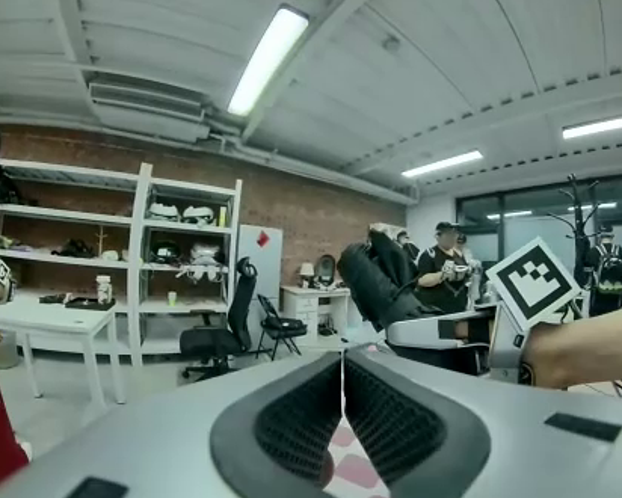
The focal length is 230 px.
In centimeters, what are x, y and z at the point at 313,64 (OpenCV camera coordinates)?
(-2.6, -165.6, 169.5)

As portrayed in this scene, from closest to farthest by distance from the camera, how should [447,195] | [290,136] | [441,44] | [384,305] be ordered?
[384,305], [441,44], [290,136], [447,195]

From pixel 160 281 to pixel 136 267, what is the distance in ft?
2.221

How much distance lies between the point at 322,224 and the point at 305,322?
1.636 meters

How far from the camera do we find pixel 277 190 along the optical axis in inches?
135.03

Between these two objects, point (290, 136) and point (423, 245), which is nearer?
point (290, 136)

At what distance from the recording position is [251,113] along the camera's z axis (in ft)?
7.732

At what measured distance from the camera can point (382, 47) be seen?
55.49 inches

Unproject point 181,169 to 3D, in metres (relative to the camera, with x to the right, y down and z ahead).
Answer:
(-1.732, -1.023, 2.779)

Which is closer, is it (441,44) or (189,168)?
(441,44)

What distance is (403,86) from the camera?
1.816 m

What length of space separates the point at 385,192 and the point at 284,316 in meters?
2.853

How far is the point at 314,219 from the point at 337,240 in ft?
1.889

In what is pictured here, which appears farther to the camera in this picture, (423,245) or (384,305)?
(423,245)

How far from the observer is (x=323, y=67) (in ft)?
5.638

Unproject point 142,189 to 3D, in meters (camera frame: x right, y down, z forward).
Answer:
(-1.682, -0.563, 2.002)

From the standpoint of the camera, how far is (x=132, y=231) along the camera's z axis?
1.955 meters

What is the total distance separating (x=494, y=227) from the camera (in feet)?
11.886

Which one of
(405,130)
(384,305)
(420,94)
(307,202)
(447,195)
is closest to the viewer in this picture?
(384,305)

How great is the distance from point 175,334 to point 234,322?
1.149 meters

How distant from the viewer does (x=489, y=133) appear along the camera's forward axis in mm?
2265

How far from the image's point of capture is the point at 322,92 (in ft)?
6.813

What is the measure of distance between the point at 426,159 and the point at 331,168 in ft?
5.555
